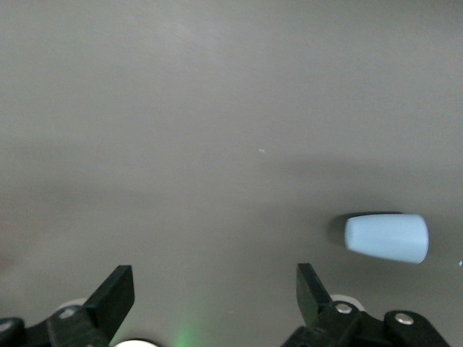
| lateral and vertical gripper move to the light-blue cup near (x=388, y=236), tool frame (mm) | right 248; down 54 |
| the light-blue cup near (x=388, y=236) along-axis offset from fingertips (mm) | 262 |
